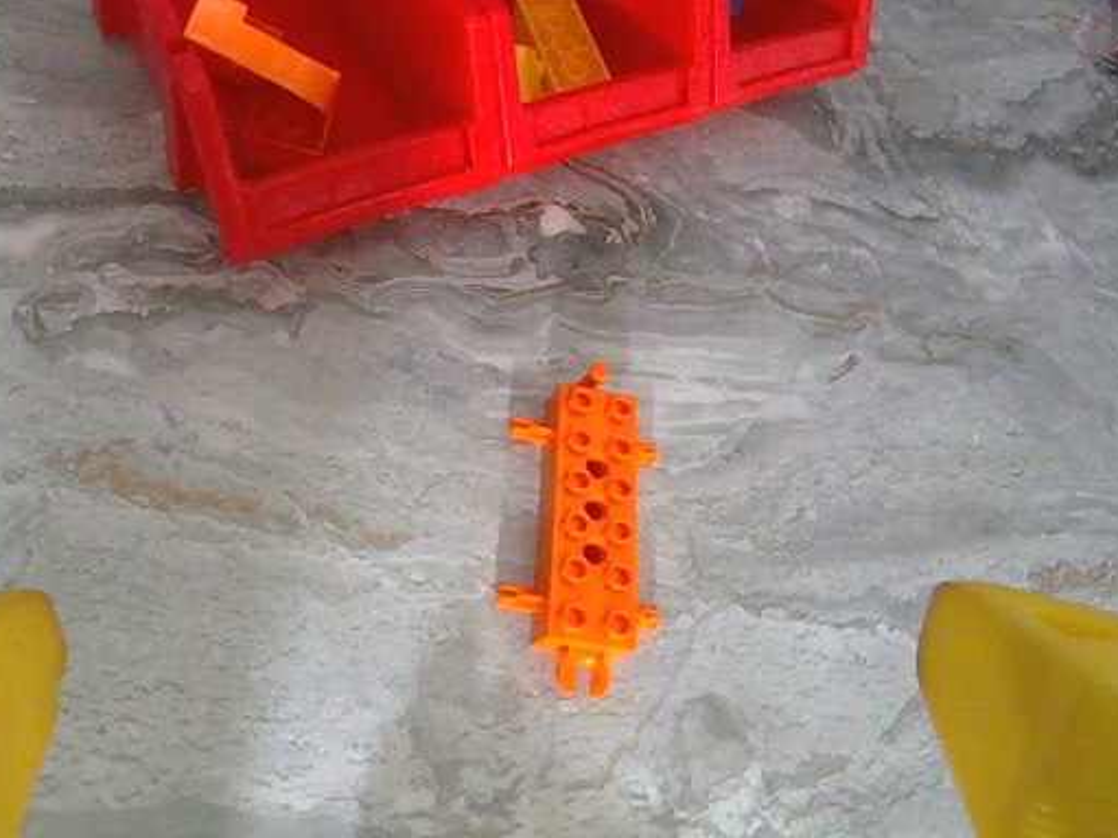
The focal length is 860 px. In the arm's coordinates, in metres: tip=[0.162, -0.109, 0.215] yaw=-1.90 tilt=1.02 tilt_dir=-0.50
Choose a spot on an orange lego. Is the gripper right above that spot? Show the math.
Orange lego: at (587, 613)
Spot straight below the gripper: (308, 766)
Gap right in the picture ≈ 0.087 m
Gap up in the picture ≈ 0.046 m
Picture right, in the arm's axes = (cos(yaw), sin(yaw)) = (cos(-1.90), sin(-1.90)) = (-0.323, -0.946)
Picture up, in the arm's axes = (-sin(yaw), cos(yaw)) = (0.946, -0.323)
Move = gap right × picture right + gap up × picture up = 0.087 × (-0.323, -0.946) + 0.046 × (0.946, -0.323) = (0.015, -0.097) m
Target = tip + move = (0.162, -0.109) + (0.015, -0.097) = (0.177, -0.206) m
Distance to move = √(0.015² + (-0.097)²) = 0.098 m
Lined up (within 0.02 m)? 0.098 ≥ 0.02, so no
